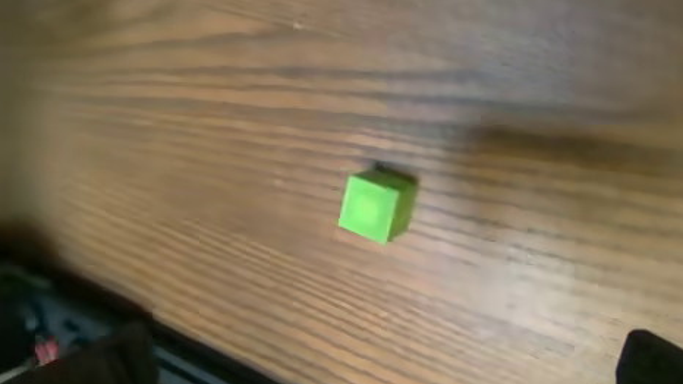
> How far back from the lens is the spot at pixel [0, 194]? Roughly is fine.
Measured from the camera, the spot at pixel [0, 194] is 40 centimetres away.
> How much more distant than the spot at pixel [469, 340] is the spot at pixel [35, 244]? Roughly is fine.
Seen from the camera, the spot at pixel [35, 244] lies further off than the spot at pixel [469, 340] by about 16 centimetres.
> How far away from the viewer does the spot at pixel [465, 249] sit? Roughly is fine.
The estimated depth of the spot at pixel [465, 249] from the camera is 23 centimetres.
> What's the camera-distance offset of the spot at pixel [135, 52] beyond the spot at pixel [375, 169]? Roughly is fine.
Compared with the spot at pixel [375, 169], the spot at pixel [135, 52] is farther from the lens by 7 centimetres.
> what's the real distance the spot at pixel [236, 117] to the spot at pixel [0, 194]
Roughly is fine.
As the crow flies, the spot at pixel [236, 117] to the spot at pixel [0, 194] is 25 centimetres.
